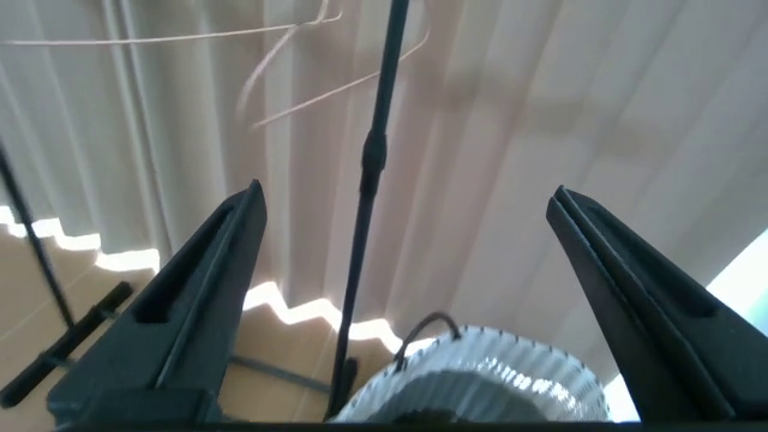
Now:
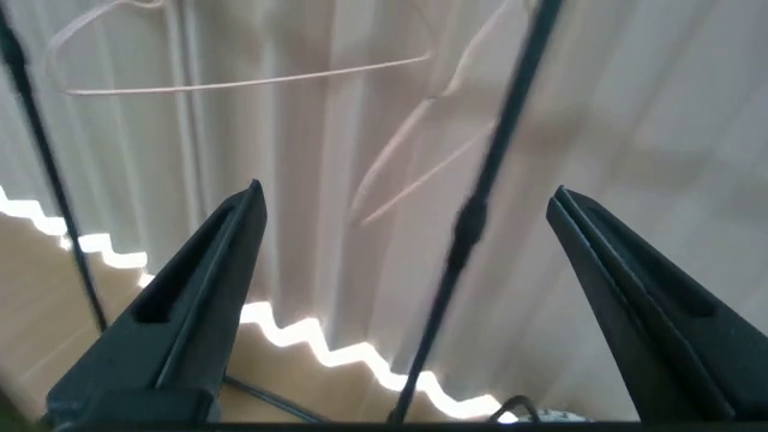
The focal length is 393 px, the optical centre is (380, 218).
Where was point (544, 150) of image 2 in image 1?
[454, 103]
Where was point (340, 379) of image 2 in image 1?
[300, 335]
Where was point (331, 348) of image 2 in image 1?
[290, 306]
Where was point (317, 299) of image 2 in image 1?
[274, 263]
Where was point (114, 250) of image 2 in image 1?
[66, 233]
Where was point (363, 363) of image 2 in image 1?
[321, 318]
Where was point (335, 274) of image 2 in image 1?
[285, 237]
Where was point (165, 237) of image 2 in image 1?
[118, 216]
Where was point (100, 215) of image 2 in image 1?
[49, 201]
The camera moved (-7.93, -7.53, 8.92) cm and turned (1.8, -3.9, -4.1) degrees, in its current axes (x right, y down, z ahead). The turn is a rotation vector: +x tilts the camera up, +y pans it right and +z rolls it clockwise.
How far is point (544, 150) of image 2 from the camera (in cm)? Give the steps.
Match in image 1: (454, 103)
Lens distortion: small
With the camera's turn undone = (454, 103) rotated by (-1.8, 3.9, 4.1) degrees = (489, 121)
Shift in x = 489 - 544 = -55 px
Pixels from centre = 489 - 380 = 109 px
Depth = (focal length * move right - pixels from centre * move ahead) / shift = (393 * (-7.93) - 109 * 8.92) / (-55) = (-3116.49 - 972.28) / (-55) = -4088.77 / (-55) = 74.3 cm
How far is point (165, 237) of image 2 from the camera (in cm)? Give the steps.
Match in image 1: (118, 216)
Lens distortion: small
With the camera's turn undone = (118, 216) rotated by (-1.8, 3.9, 4.1) degrees = (155, 211)
Shift in y = 211 - 237 = -26 px
Pixels from centre = 211 - 218 = -7 px
Depth = (focal length * move down - pixels from centre * move ahead) / shift = (393 * (-7.53) - (-7) * 8.92) / (-26) = (-2959.29 - (-62.44)) / (-26) = -2896.85 / (-26) = 111.4 cm
